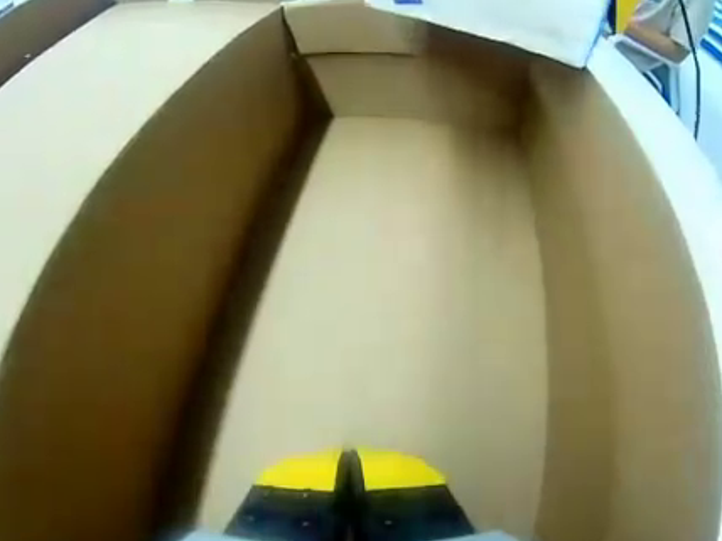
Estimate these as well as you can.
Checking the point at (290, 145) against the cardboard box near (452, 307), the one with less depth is the cardboard box near (452, 307).
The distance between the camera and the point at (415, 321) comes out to 147 millimetres.
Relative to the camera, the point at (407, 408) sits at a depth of 127 millimetres.
